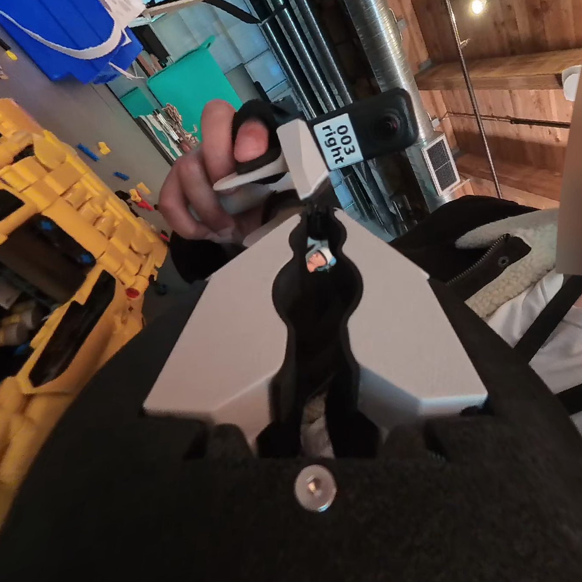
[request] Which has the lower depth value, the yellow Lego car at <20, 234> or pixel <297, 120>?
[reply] yellow Lego car at <20, 234>
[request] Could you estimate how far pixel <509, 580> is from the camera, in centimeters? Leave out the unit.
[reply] 4.4
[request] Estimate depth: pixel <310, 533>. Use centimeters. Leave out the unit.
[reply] 5.0
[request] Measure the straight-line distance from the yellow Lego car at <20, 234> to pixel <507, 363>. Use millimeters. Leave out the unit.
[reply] 139
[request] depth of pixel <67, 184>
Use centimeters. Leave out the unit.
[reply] 14.5
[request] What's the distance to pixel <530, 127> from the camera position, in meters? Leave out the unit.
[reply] 3.139
